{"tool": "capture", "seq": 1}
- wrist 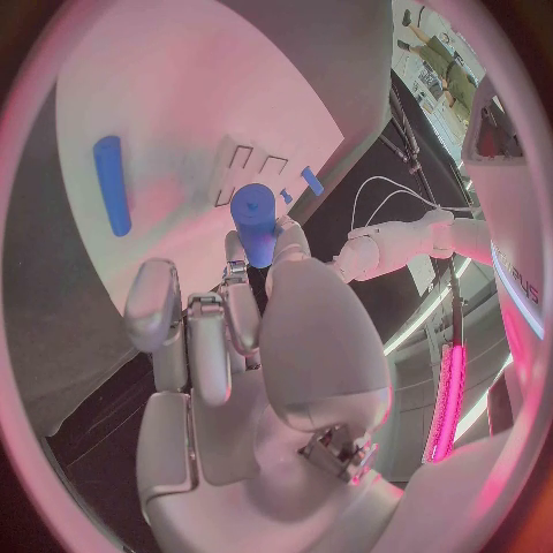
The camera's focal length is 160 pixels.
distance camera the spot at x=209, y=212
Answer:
6.0 inches
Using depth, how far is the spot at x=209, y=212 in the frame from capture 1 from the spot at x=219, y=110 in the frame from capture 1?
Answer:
3.6 inches
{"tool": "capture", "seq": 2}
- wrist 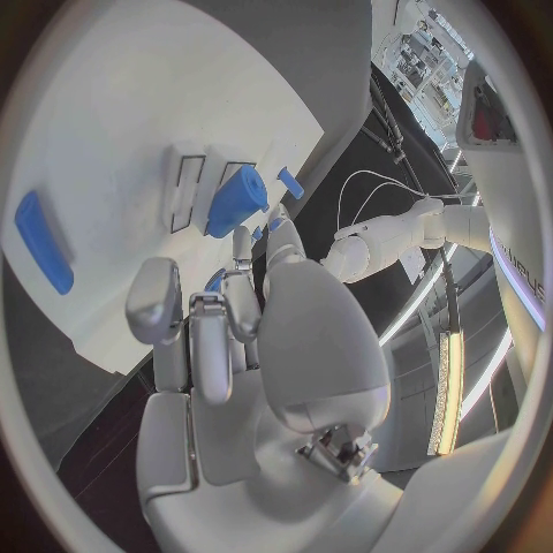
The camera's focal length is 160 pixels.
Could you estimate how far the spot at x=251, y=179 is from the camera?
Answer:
4.5 inches
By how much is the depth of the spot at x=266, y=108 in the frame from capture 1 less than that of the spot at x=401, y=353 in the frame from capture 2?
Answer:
89.6 inches
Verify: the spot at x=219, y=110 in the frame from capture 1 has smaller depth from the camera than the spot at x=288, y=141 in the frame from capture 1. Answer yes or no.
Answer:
Yes
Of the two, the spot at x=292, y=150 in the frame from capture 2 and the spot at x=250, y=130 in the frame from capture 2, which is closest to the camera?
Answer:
The spot at x=250, y=130 in the frame from capture 2
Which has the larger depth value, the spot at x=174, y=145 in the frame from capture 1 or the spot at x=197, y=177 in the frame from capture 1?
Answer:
The spot at x=197, y=177 in the frame from capture 1
